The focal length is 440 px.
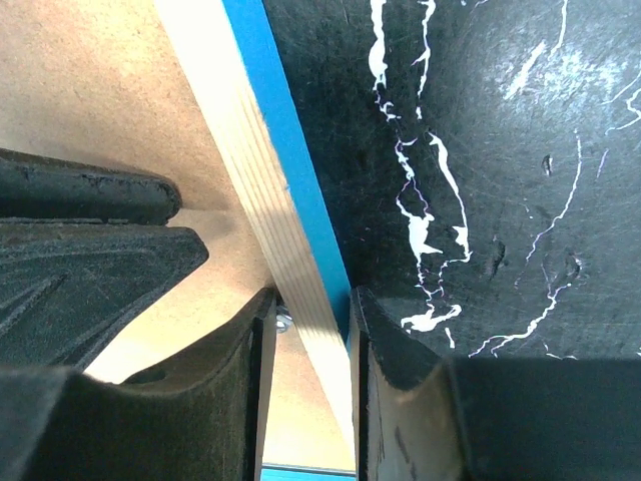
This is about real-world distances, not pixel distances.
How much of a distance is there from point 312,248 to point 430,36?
0.06m

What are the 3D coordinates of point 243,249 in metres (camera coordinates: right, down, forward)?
(-0.024, 0.003, 0.140)

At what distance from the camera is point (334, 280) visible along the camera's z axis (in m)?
0.14

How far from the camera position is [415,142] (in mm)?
115

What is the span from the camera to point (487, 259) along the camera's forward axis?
133 mm

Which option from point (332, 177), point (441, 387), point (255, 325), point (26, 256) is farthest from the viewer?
point (332, 177)

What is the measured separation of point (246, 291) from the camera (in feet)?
0.50

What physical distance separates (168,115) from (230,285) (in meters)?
0.06

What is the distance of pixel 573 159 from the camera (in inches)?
4.24

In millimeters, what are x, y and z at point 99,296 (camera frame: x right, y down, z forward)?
(-51, 13, 102)

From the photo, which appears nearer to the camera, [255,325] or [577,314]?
[255,325]

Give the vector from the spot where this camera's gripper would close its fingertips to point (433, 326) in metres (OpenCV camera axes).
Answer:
(0.044, 0.012, 0.007)

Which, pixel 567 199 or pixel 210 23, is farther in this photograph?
pixel 567 199

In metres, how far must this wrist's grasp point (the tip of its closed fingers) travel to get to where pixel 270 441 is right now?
0.11

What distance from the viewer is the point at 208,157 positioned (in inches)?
4.75

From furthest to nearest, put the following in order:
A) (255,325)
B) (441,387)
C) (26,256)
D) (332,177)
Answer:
(332,177) → (255,325) → (26,256) → (441,387)

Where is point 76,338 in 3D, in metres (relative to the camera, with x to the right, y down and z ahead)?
(-0.058, 0.023, 0.104)

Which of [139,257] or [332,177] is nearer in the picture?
[139,257]

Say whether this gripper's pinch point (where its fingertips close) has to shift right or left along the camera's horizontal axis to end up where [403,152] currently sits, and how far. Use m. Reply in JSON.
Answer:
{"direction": "right", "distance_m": 0.025}

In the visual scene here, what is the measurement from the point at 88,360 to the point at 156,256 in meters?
0.03

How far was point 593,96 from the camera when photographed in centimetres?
9.8

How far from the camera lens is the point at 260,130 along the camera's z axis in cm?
10.0

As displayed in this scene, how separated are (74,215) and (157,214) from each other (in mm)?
22

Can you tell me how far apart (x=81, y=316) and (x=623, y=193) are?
138mm

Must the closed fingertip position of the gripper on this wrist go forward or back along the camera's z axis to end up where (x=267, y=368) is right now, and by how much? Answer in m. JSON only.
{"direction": "back", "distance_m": 0.030}

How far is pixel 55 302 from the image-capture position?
0.313 ft

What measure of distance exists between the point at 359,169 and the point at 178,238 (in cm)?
5.2
